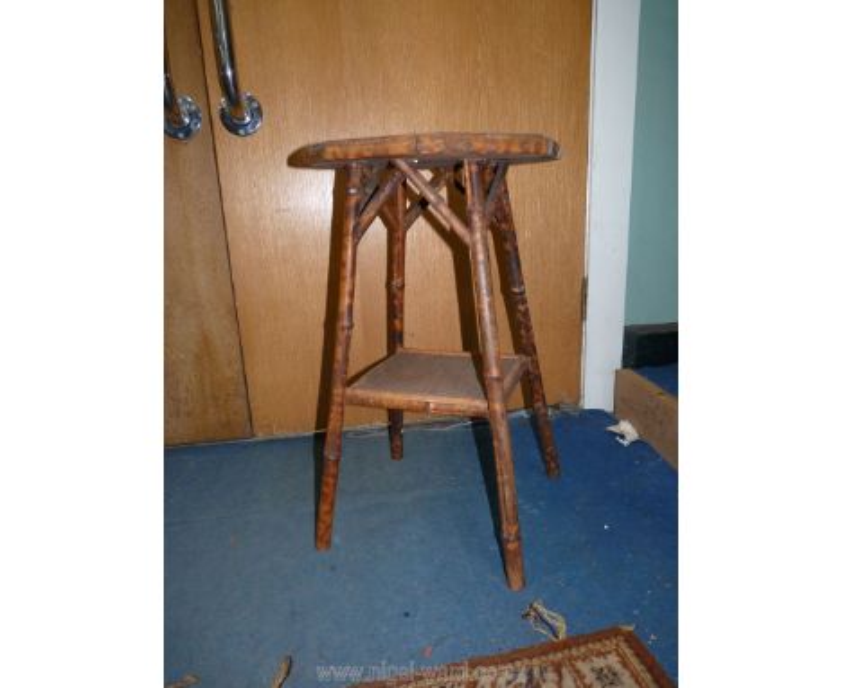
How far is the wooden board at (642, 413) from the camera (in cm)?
111.3
